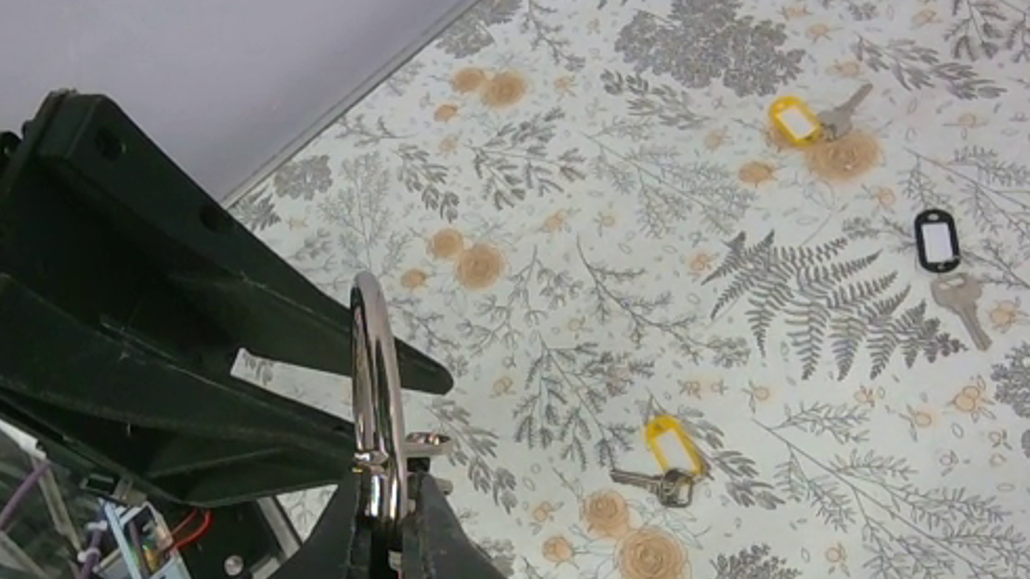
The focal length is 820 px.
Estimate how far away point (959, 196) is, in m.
0.521
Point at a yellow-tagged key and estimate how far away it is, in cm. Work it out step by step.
Position in the image: (674, 452)
Opposite edges: (654, 421), (688, 471)
Apparent span = √((688 - 654)² + (471 - 421)²) = 60 px
True span ≈ 3.9 cm
Depth = focal length · true span / apparent span = 820 · 3.9 / 60 = 53.3 cm
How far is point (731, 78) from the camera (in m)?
0.628
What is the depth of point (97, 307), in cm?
21.4
